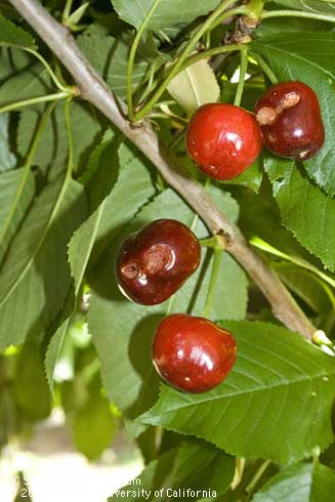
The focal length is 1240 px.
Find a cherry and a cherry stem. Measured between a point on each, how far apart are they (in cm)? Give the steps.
Cherry: at (157, 261), depth ~ 32.9 cm
Cherry stem: at (213, 281), depth ~ 35.5 cm
Offset in the image plane ~ 1.7 cm
Depth offset = 35.5 - 32.9 = 2.6 cm
Straight-line distance = sqrt(offset in the image plane**2 + depth offset**2) = sqrt(1.7**2 + 2.6**2) = 3.1 cm
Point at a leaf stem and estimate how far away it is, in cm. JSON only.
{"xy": [69, 138], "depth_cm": 39.4}
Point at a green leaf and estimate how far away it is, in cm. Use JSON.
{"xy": [84, 242], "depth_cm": 35.6}
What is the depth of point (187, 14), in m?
0.347
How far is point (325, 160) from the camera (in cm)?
33.0
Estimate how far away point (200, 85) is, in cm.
37.3
